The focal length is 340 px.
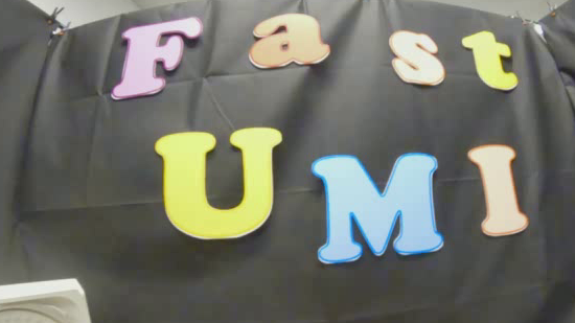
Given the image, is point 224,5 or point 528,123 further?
point 224,5

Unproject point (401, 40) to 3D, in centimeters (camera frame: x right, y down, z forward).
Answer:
(38.8, -50.3, 106.4)

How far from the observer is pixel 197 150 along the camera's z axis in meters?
0.954

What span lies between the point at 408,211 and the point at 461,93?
0.511m

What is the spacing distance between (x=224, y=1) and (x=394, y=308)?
4.364ft

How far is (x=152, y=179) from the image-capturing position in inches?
36.71

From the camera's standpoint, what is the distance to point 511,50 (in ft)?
3.335

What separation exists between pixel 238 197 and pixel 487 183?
0.770m

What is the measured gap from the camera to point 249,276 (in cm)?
87.2

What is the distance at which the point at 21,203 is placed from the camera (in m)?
0.868

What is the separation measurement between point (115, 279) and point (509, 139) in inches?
54.07

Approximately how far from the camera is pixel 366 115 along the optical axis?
3.255ft

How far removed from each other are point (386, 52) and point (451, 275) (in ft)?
2.757

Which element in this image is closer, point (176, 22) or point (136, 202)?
point (136, 202)

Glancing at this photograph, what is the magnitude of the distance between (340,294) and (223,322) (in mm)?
353

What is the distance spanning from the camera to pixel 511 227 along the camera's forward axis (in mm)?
875

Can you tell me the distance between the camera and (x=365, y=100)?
39.52 inches

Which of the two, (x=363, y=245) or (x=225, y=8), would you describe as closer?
(x=363, y=245)

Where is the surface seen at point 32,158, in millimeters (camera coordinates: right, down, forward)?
(-883, -62, 918)

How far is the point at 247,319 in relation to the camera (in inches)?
33.02

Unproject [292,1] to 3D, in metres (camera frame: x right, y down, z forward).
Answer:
(0.008, -0.686, 1.119)
